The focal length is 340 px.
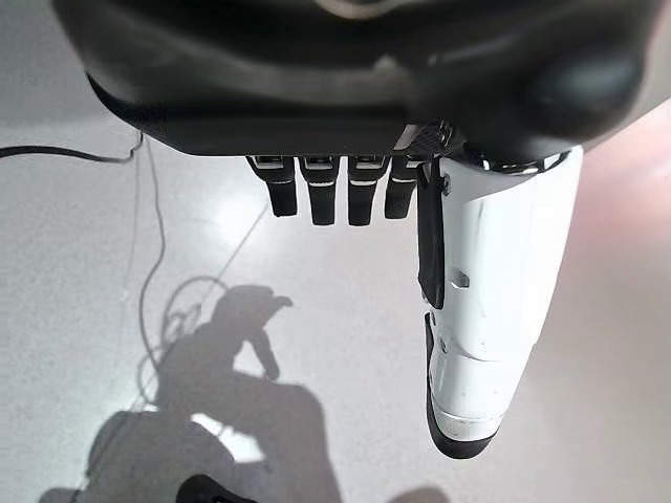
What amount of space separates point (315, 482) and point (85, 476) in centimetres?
29.7

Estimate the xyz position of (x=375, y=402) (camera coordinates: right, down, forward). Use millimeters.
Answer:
(48, 244, 533)

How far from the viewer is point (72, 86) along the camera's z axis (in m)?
0.629

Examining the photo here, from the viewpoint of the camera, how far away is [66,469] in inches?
17.06

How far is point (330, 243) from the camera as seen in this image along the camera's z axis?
24.31 inches

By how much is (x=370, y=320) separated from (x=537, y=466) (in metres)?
0.346

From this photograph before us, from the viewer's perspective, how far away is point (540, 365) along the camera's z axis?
1.962 ft

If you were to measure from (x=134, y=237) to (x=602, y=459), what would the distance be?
85.5 centimetres

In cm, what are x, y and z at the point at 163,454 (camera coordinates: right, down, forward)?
(-24.6, 28.1, 46.1)

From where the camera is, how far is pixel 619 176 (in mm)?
807

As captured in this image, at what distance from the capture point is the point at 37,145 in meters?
0.578

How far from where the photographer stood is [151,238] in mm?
563

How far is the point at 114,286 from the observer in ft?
1.721

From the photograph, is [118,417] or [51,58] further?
[51,58]

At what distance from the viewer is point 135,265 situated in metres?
0.542

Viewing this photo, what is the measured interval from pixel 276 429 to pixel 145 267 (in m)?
0.322

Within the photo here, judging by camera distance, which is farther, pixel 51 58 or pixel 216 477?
pixel 51 58

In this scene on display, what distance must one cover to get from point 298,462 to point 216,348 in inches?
8.00

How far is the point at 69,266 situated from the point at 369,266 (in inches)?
18.63

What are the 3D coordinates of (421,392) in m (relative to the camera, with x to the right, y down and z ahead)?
(0.124, 0.235, 0.549)
